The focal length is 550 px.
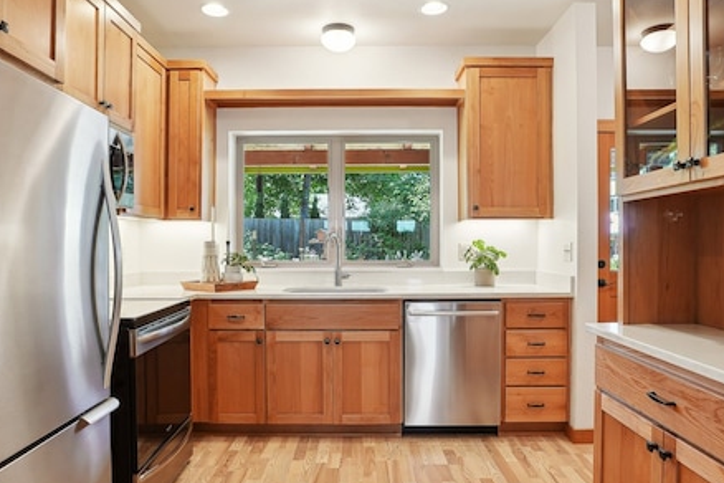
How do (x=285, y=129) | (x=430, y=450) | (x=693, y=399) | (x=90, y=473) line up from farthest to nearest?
(x=285, y=129) > (x=430, y=450) > (x=90, y=473) > (x=693, y=399)

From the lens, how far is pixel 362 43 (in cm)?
397

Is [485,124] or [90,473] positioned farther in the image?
[485,124]

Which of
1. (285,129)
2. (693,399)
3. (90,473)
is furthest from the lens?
(285,129)

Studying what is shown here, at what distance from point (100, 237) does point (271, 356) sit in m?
1.82

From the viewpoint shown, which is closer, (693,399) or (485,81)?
(693,399)

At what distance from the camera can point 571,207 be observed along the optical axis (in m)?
3.38

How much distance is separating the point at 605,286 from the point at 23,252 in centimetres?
366

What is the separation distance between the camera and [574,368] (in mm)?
3353

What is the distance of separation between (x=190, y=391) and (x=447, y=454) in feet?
4.94

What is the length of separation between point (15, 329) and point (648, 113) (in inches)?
78.7

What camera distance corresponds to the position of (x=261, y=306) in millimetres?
3368

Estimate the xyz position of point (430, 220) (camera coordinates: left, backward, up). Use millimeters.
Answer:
(-515, -4124, 154)

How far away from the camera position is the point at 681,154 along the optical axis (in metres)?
1.64

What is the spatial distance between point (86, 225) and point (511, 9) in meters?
2.83

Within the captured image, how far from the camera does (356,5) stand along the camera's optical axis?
3337 millimetres

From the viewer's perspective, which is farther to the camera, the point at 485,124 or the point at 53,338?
the point at 485,124

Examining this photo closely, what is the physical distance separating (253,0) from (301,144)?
1134 millimetres

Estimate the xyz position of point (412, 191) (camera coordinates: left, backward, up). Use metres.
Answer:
(-0.38, -4.13, 0.38)

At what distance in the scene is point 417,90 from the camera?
383cm

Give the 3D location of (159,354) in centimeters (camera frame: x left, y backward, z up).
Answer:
(94, -253, -53)

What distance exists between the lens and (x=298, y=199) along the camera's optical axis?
13.6ft

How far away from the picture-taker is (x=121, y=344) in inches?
86.9
